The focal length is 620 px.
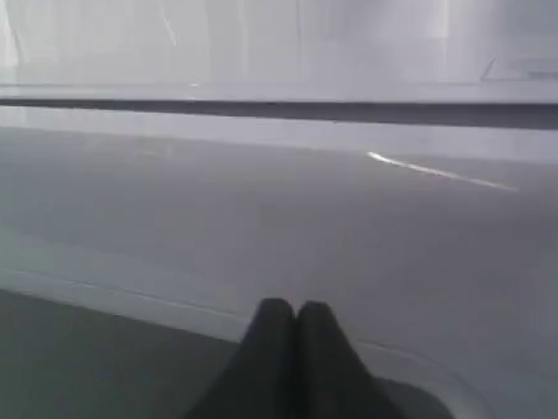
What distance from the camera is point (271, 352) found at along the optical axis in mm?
94

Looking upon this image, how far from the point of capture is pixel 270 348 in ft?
0.312

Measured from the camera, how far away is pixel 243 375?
8.7 cm

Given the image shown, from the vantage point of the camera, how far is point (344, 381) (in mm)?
88

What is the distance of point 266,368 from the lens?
3.51 inches
